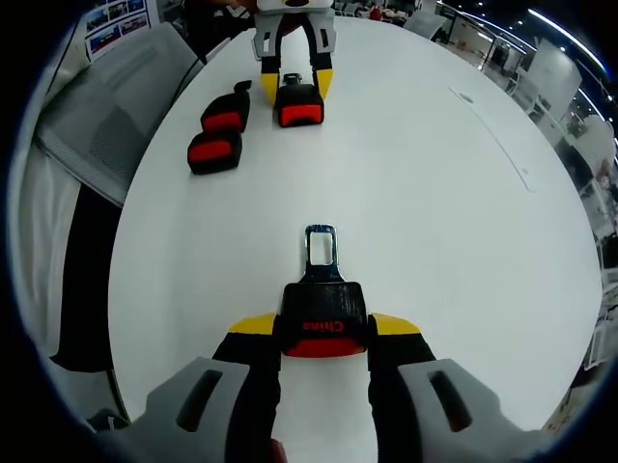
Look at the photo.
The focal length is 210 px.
<question>depth from camera for the spot at <156, 248>
a) 93 millimeters
b) 59 millimeters
c) 145 millimeters</question>
<answer>c)</answer>
<question>Camera distance of the spot at <411, 216>?
a) 169 millimeters
b) 91 millimeters</question>
<answer>a)</answer>
<question>What's the straight distance from the spot at <156, 248> over to the spot at <176, 102>?
a) 609 millimeters
b) 306 millimeters</question>
<answer>b)</answer>
<question>Does the spot at <189, 255> lie farther from the camera than the spot at <176, 102>?
a) No
b) Yes</question>
<answer>a)</answer>
<question>How far away from the viewer does the spot at <199, 297> sit?
a) 63 millimeters
b) 131 millimeters</question>
<answer>b)</answer>
